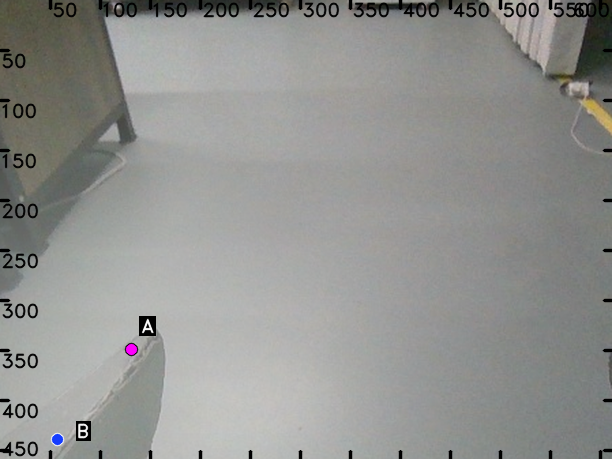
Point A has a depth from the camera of 9.1 cm.
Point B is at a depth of 7.2 cm.
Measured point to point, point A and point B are 2.1 cm apart.
